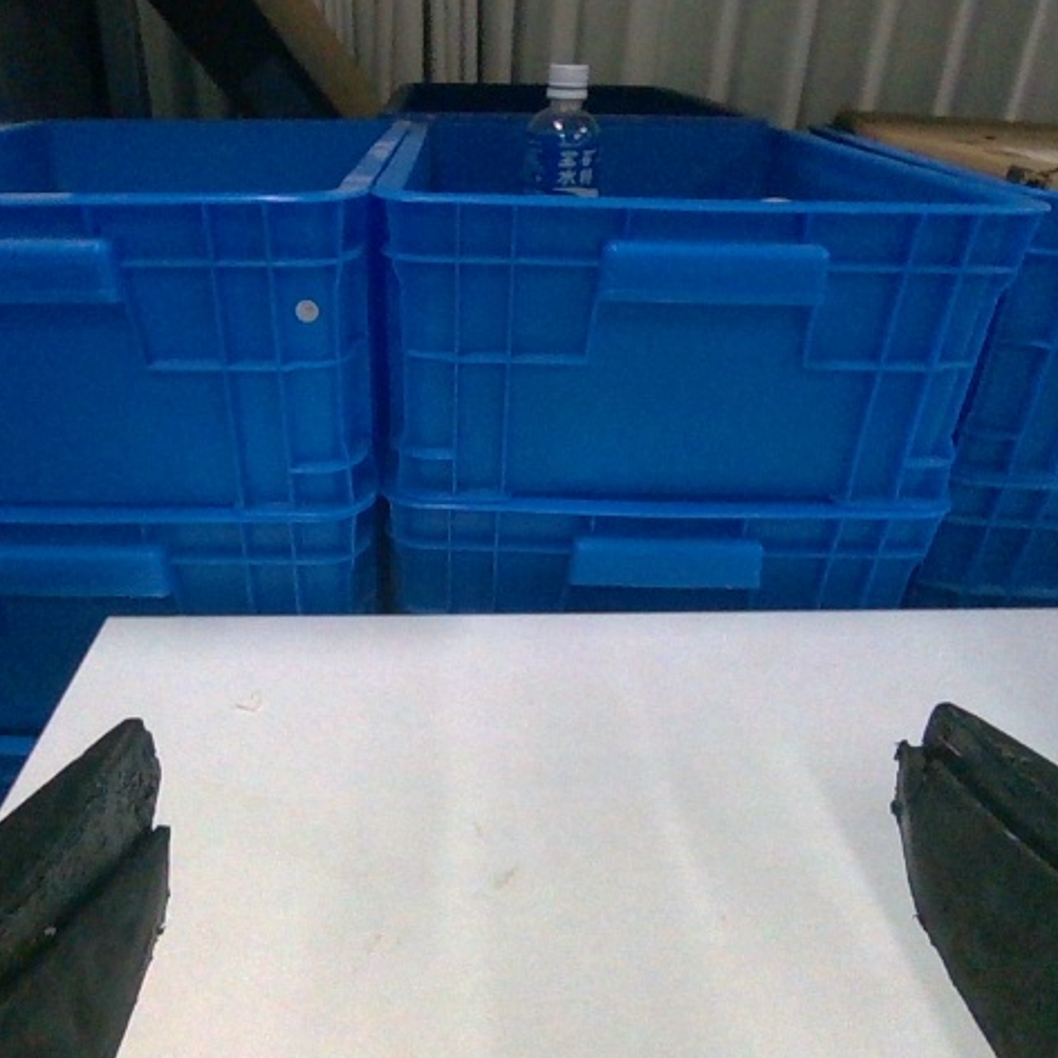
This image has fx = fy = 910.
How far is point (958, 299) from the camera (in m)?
0.44
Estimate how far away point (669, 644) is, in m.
0.48
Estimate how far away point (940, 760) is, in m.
0.10
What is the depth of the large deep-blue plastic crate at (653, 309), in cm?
45.6
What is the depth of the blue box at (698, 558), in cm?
52.5
